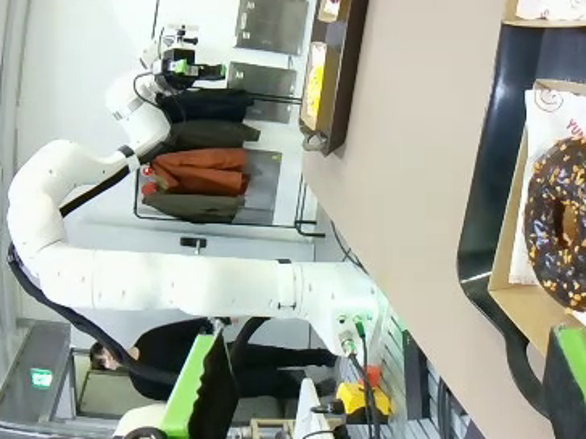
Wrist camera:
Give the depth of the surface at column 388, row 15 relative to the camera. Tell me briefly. Approximately 730 mm.
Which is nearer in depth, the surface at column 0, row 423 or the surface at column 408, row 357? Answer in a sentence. Pretty sure it's the surface at column 408, row 357.
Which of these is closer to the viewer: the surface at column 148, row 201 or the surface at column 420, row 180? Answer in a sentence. The surface at column 420, row 180 is in front.
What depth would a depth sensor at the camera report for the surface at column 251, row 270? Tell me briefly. Looks like 1070 mm.
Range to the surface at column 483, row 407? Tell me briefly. Close to 434 mm.
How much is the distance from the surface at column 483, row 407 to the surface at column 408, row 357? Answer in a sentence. They're about 499 mm apart.
